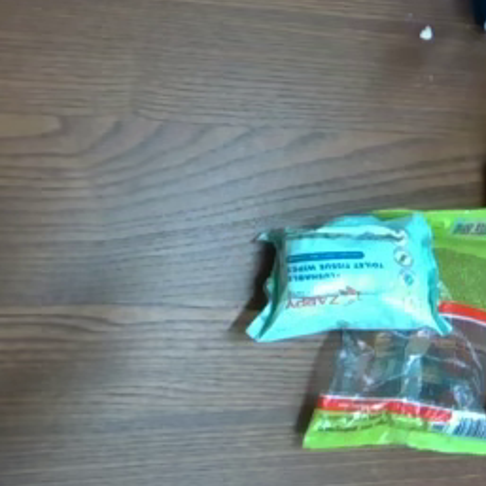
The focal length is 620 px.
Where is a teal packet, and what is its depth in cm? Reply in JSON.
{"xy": [350, 280], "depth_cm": 38.1}
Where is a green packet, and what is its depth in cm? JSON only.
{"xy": [405, 394], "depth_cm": 40.8}
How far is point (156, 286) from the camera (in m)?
0.41
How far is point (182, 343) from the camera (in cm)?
40.6
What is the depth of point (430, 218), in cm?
43.7
